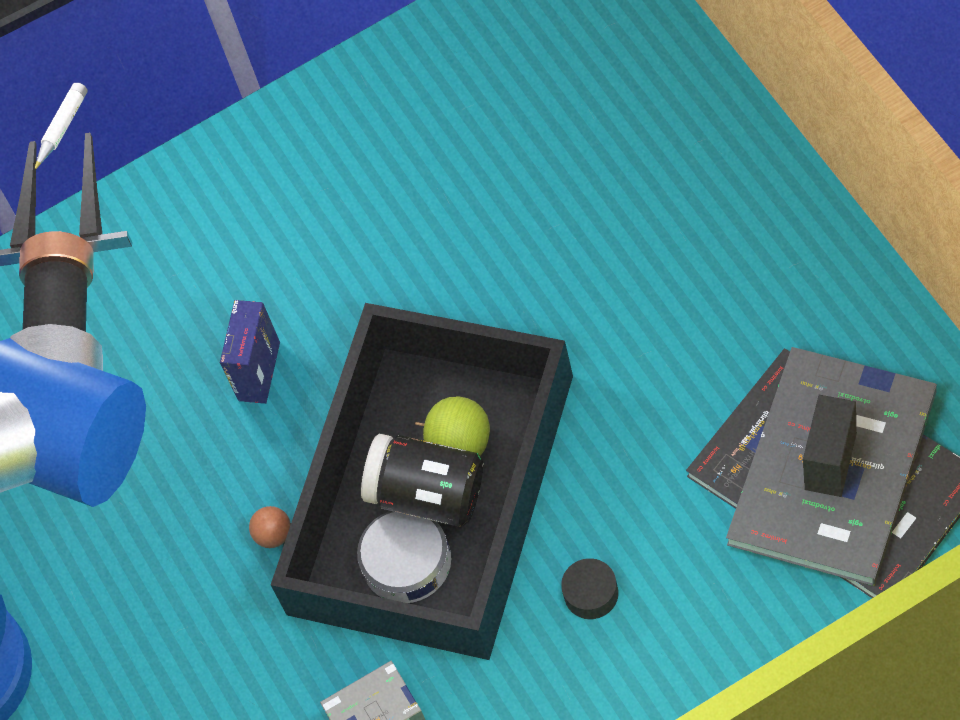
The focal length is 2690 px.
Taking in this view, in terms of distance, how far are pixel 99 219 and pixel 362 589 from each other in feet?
1.453

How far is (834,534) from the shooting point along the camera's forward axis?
2456 millimetres

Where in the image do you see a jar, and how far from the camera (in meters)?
(422,479), 2.467 meters

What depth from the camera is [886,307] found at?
2591mm

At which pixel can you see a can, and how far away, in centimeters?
(404, 557), 249.8 centimeters

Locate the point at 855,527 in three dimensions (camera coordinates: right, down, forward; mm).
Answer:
(343, 153, 2456)

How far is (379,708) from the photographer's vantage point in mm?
2428

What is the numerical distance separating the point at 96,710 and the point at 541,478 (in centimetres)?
47.0

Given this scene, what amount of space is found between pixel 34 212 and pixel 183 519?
37.7 cm

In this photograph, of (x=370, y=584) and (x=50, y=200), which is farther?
(x=50, y=200)

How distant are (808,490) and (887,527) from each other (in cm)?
8.0

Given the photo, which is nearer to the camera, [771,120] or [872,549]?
[872,549]

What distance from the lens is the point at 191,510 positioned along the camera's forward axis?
259.2 cm

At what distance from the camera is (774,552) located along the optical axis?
2.464 m

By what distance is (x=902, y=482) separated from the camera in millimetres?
2470

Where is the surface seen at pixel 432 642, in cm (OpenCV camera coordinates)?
(-4.4, 26.1, 248.0)

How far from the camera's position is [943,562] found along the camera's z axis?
183.6cm

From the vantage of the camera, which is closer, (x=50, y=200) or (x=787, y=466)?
(x=787, y=466)

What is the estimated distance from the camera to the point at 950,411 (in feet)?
8.308
